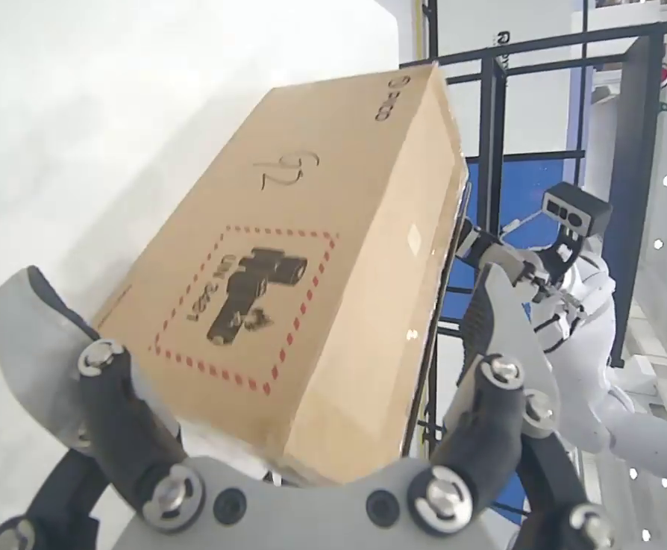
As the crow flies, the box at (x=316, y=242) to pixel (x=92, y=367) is 5.5 inches.
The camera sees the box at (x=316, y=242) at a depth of 7.9 inches.
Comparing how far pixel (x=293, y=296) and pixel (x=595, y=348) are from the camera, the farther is pixel (x=595, y=348).
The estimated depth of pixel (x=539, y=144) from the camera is 103.8 inches.
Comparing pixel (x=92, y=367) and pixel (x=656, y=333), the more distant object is pixel (x=656, y=333).
